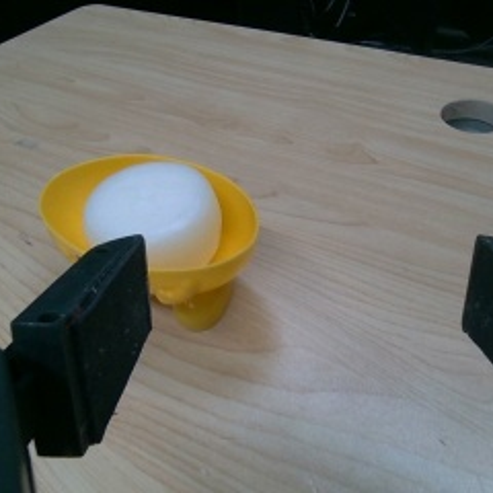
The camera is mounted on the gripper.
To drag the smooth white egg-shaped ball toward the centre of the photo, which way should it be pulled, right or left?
right
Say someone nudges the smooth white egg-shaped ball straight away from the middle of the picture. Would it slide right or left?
left
